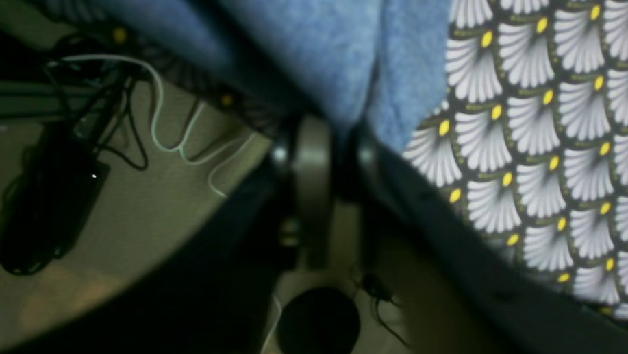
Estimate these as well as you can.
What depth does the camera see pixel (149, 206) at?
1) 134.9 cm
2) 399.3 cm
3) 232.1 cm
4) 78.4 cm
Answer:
4
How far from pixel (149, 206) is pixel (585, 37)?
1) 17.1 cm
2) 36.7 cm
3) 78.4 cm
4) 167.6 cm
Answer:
3
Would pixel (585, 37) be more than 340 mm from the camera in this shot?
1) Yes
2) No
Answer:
2
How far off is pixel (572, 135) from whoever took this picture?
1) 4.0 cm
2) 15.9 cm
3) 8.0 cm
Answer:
2
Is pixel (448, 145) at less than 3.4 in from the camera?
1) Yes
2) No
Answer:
2
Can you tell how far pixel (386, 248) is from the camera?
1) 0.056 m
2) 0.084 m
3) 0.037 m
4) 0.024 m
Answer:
2
